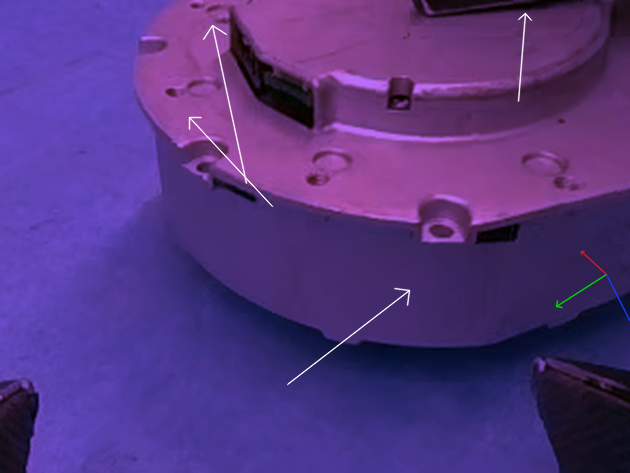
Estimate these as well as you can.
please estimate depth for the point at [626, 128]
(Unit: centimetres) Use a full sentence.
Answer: From the viewpoint of this photo, the point at [626, 128] is 12.6 centimetres away.
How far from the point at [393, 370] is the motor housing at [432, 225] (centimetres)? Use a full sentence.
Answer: Between the motor housing at [432, 225] and the point at [393, 370], the distance is 3.4 centimetres.
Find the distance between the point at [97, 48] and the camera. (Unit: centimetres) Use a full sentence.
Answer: The camera is separated from the point at [97, 48] by 22.8 centimetres.
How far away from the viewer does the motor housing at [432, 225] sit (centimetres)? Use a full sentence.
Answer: Measured from the camera, the motor housing at [432, 225] is 11.1 centimetres away.
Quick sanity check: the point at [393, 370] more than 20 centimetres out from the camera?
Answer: No
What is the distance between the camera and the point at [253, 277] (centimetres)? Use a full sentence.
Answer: In this image, the depth of the point at [253, 277] is roughly 12.9 centimetres.
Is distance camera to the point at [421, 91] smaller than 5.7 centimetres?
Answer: No
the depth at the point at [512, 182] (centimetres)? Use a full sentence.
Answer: The z-distance from the camera to the point at [512, 182] is 11.6 centimetres.
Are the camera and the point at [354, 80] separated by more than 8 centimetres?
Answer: Yes
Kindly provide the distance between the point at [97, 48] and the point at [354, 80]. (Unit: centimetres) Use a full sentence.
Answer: The distance from the point at [97, 48] to the point at [354, 80] is 12.8 centimetres.
